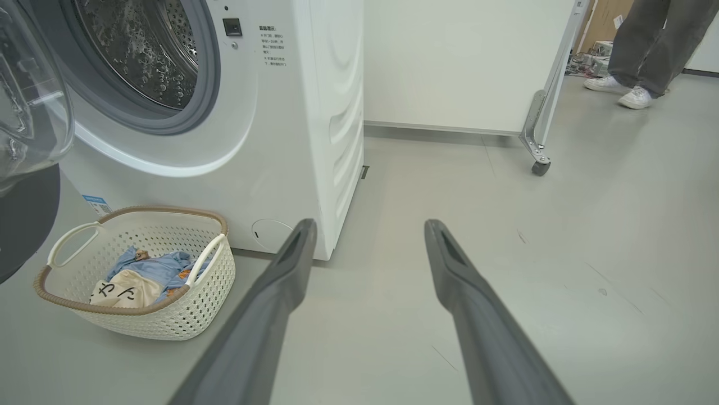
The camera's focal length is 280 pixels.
Q: Please tell me whether the spot at 569,296 or the spot at 342,354 is farther from the camera.
A: The spot at 569,296 is further away.
Q: Please identify which of the spot at 338,72 and the spot at 588,112 is nearest the camera.
A: Going with the spot at 338,72.
Q: How much larger is the depth of the spot at 344,197 than that of the spot at 331,193? Give it in cm.
A: Estimated 13.0 centimetres.
Q: camera to the blue printed garment located at 163,264 distance pls
Give it in cm.
A: Somewhere near 55.8 centimetres.
Q: What's the camera depth reading for the spot at 333,89? Give it in cm.
A: Its depth is about 51.3 centimetres.
Q: how far the spot at 569,296 from the blue printed garment located at 163,264
Give it in cm.
A: approx 85.7 centimetres
